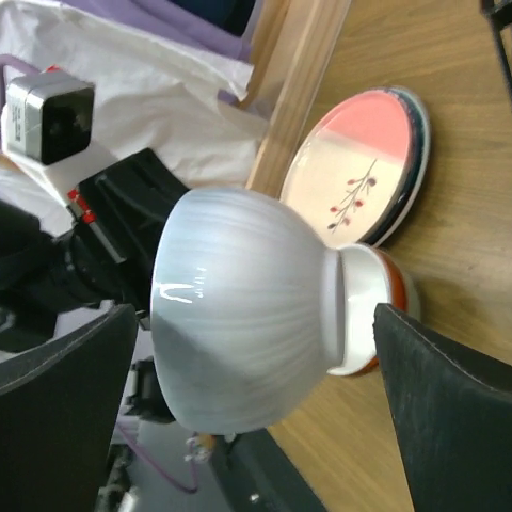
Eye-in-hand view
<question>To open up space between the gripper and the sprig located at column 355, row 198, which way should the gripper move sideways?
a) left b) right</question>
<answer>a) left</answer>
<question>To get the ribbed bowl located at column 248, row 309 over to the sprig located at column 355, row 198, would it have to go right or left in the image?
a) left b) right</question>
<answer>b) right</answer>
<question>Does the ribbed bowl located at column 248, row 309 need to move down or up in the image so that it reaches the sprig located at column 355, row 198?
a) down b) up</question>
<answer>b) up</answer>
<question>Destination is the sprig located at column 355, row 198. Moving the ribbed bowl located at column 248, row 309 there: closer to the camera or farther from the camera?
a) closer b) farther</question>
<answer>b) farther</answer>
